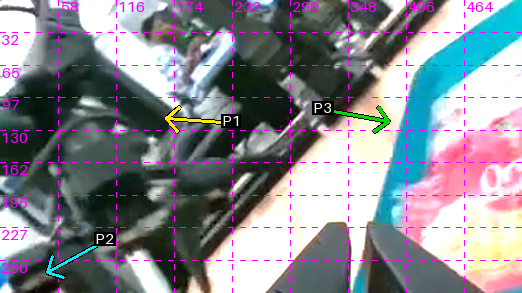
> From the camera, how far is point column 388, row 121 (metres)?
0.603
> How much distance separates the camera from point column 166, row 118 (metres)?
1.968
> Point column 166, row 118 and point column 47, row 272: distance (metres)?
1.582
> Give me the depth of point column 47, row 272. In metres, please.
0.409
